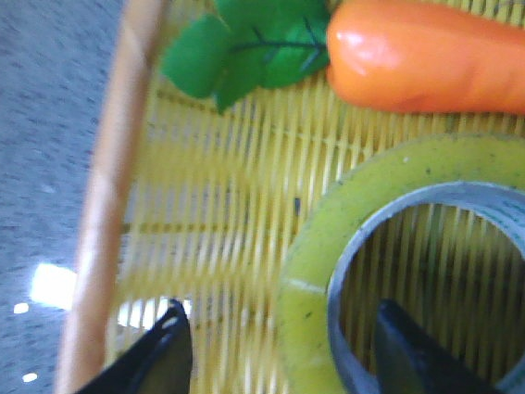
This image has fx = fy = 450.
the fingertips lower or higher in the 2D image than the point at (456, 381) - Higher.
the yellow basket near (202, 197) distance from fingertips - 78 mm.
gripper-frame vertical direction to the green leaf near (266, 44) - Up.
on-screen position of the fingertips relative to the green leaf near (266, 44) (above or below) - Below.
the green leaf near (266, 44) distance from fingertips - 111 mm.
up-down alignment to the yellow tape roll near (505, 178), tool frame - Up by 32 mm.
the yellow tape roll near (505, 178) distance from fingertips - 84 mm.
